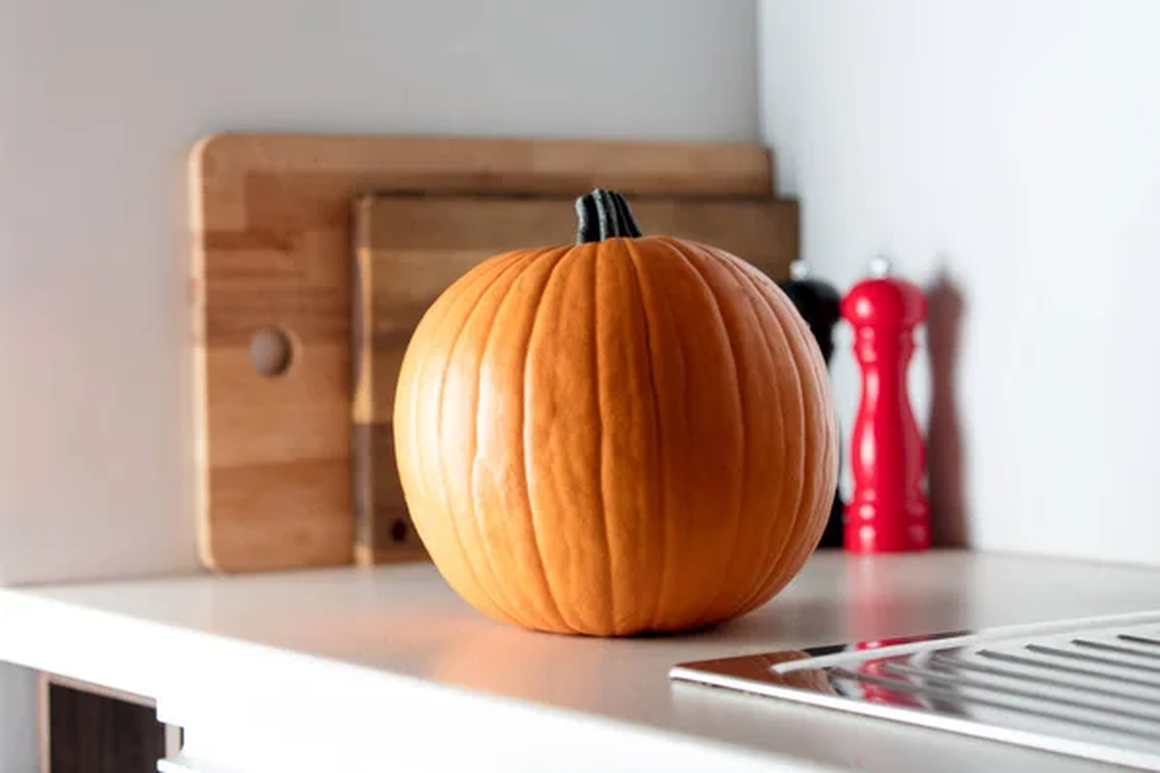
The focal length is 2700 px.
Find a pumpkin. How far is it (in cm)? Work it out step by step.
Position in the image: (615, 431)
Endpoints: (395, 404), (836, 462)
Span in the image = √((836 - 395)² + (462 - 404)²) = 445 px
Real span ≈ 26.6 cm
Depth = focal length × real span / span in the image = 2700 × 26.6 / 445 = 161.4 cm
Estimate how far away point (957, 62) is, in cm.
202.9
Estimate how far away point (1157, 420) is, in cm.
186.5
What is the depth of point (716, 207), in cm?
214.1
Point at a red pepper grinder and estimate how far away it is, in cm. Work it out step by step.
Position in the image: (884, 418)
Endpoints: (884, 259), (888, 549)
Span in the image = √((888 - 884)² + (549 - 259)²) = 290 px
Real span ≈ 21.6 cm
Depth = focal length × real span / span in the image = 2700 × 21.6 / 290 = 201.1 cm
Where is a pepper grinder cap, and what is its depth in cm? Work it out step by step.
Position in the image: (884, 300)
Endpoints: (843, 298), (925, 302)
Span in the image = √((925 - 843)² + (302 - 298)²) = 82 px
Real span ≈ 6.1 cm
Depth = focal length × real span / span in the image = 2700 × 6.1 / 82 = 200.9 cm
